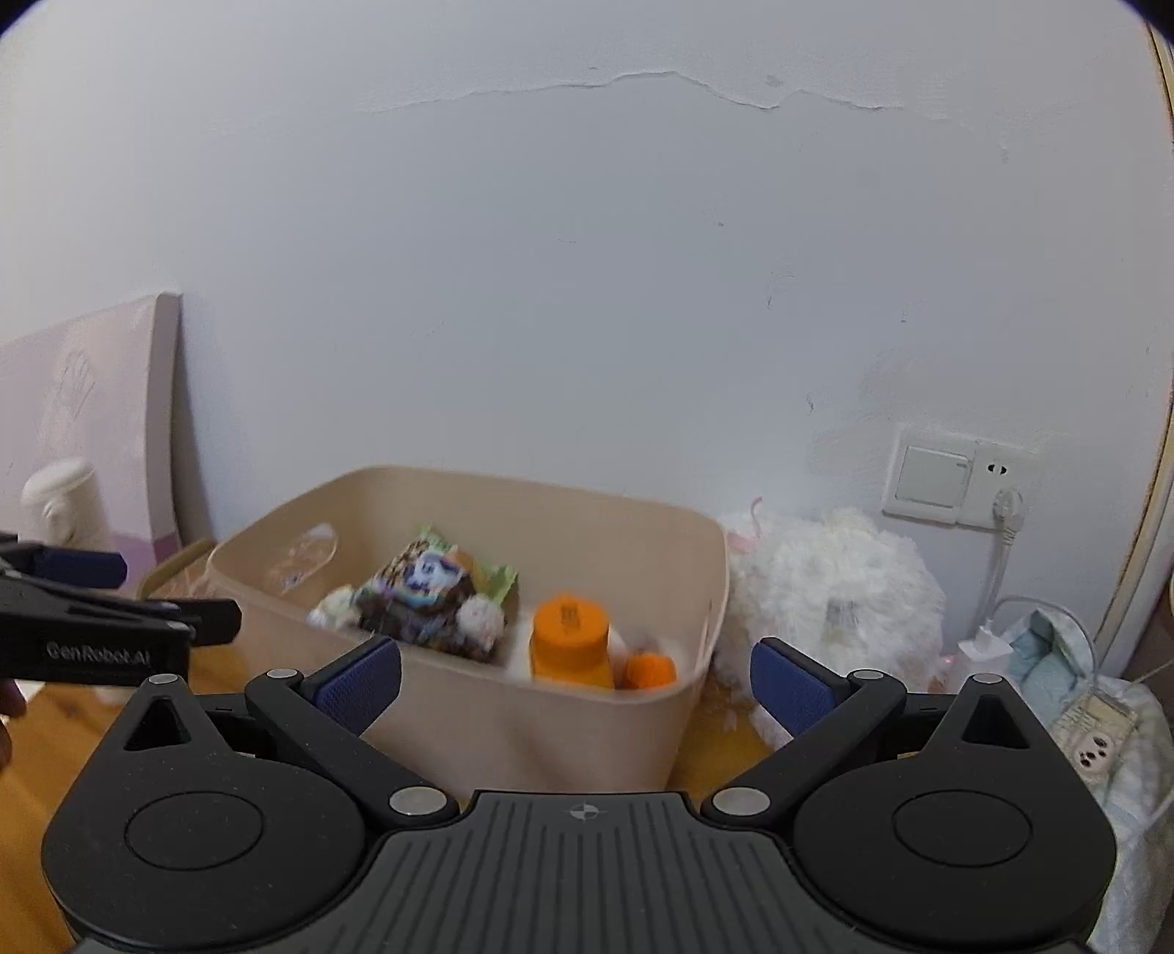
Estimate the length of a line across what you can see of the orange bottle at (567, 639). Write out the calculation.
Physical size ≈ 3.6 cm
Edge pixels: (529, 635), (608, 644)
Apparent size = √((608 − 529)² + (644 − 635)²) = 80 px
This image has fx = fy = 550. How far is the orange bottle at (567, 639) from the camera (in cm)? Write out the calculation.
Depth = focal length × physical size ÷ apparent size = 550 × 3.6 ÷ 80 = 24.8 cm
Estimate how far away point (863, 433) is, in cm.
42.9
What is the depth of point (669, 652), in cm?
38.3
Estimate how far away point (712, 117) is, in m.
0.347
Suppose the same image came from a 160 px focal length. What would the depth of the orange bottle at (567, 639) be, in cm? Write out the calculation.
Depth = focal length × physical size ÷ apparent size = 160 × 3.6 ÷ 80 = 7.2 cm
